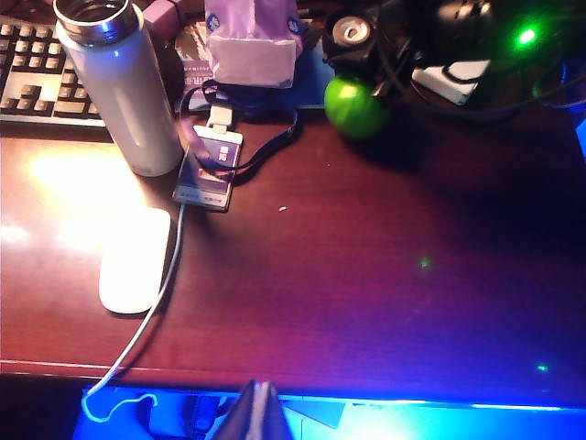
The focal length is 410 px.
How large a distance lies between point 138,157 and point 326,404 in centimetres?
73.8

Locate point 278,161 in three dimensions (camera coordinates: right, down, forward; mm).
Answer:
(-26, -71, 497)

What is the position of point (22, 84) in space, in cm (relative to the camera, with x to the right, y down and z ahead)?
(-32.3, -15.8, 48.4)

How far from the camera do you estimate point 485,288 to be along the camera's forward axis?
17.49 inches

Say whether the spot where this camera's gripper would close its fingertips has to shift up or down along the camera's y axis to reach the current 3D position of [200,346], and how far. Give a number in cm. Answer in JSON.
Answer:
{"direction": "down", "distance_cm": 8.2}

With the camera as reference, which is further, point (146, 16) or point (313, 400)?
point (146, 16)

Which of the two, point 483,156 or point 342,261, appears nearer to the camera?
point 342,261

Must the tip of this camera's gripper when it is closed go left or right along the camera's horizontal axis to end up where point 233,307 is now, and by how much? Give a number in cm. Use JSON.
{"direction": "left", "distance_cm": 5.9}

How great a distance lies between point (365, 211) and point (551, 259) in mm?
212

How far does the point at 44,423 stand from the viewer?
22.71 inches

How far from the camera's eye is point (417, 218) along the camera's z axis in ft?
1.56

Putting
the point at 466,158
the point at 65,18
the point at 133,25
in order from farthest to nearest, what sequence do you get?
the point at 466,158
the point at 133,25
the point at 65,18

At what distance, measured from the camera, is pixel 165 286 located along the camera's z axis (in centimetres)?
41.3

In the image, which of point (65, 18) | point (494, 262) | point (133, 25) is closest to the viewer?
point (65, 18)

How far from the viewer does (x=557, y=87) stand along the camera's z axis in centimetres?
57.5

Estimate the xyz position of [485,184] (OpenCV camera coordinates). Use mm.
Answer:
(223, -44, 503)

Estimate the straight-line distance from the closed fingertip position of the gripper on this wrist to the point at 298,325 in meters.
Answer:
0.32

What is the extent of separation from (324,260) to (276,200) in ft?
0.29

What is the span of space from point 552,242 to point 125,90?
0.47 m

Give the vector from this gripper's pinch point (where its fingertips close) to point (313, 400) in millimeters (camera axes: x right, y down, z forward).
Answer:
(21, 133, 304)

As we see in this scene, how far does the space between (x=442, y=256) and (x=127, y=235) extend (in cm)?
33.6

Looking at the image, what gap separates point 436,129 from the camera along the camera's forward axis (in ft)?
1.76

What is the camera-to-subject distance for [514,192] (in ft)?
1.64

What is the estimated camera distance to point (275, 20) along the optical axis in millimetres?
496

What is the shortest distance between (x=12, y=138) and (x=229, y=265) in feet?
0.98

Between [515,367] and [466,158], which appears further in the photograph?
[466,158]

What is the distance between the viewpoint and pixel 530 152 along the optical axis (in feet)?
1.74
